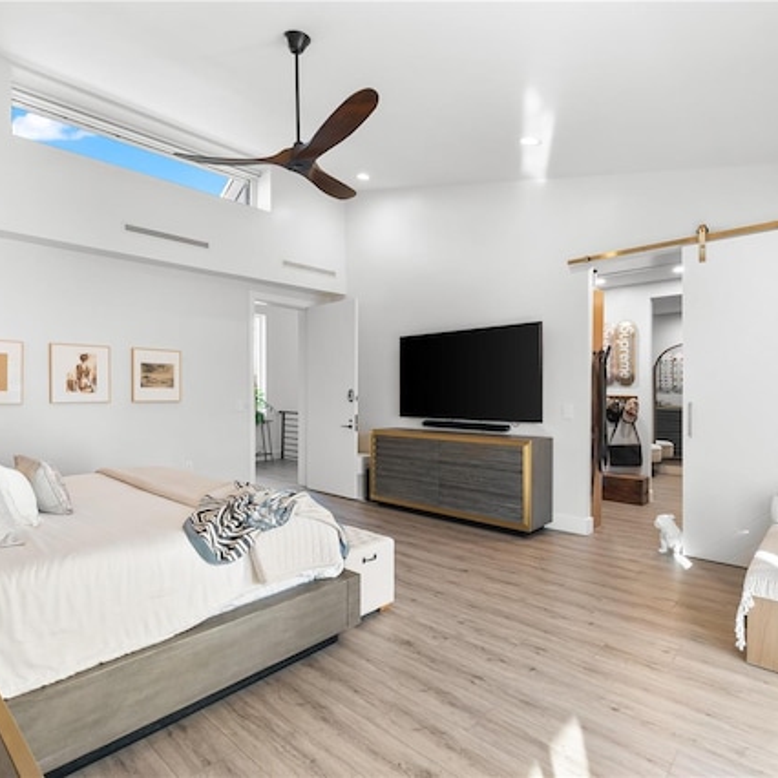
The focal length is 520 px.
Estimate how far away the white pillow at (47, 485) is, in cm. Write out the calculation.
Opposite edges: (29, 456), (62, 514)
True span ≈ 31.7 cm
Span in pixels = √((62 − 29)² + (514 − 456)²) = 67 px
Depth = focal length × true span ÷ span in pixels = 520 × 31.7 ÷ 67 = 246.0 cm
